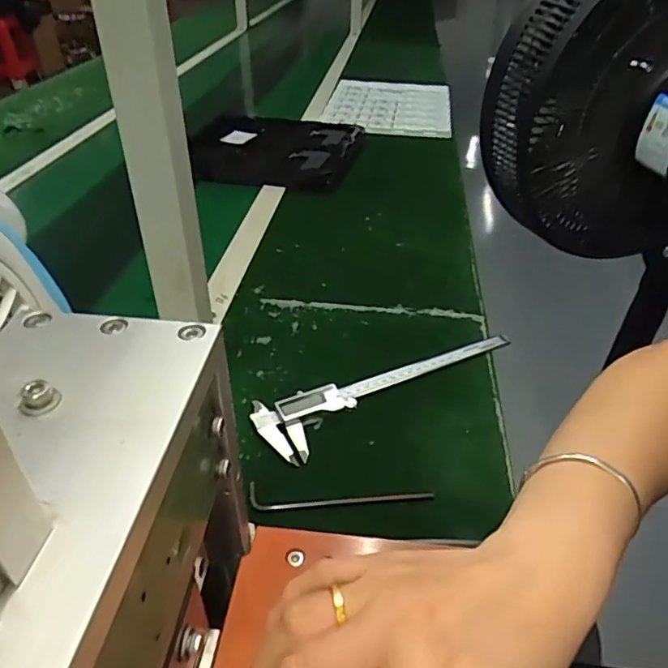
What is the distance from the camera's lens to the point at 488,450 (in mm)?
474

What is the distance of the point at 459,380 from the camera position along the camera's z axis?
0.546 m

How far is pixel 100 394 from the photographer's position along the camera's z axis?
0.176m

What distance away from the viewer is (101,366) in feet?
0.611

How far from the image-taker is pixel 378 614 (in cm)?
20.3

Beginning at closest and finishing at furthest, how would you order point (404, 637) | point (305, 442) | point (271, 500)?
point (404, 637), point (271, 500), point (305, 442)

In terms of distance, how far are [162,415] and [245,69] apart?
2381 millimetres

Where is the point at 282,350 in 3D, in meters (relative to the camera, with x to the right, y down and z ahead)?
(-0.054, 0.018, 0.578)

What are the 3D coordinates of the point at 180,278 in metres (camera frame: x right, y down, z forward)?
(-0.145, -0.052, 0.517)

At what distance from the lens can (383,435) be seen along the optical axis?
486 millimetres

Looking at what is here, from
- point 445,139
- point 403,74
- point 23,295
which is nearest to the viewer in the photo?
point 23,295

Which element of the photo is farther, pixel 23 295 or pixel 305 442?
pixel 305 442

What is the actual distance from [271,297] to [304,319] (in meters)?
0.058

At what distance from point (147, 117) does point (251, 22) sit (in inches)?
80.70

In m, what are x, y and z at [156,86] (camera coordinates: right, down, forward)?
(-0.133, -0.185, 0.411)

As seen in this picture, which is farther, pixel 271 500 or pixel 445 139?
pixel 445 139

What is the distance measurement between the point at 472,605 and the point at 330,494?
0.234 metres

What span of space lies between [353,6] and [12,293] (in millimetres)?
2239

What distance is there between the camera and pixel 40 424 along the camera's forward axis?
16.7 cm

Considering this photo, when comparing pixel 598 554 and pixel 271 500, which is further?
pixel 271 500

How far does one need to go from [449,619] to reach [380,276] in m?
0.492

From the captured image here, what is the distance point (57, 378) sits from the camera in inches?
7.15

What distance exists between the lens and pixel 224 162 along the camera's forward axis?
0.952 meters
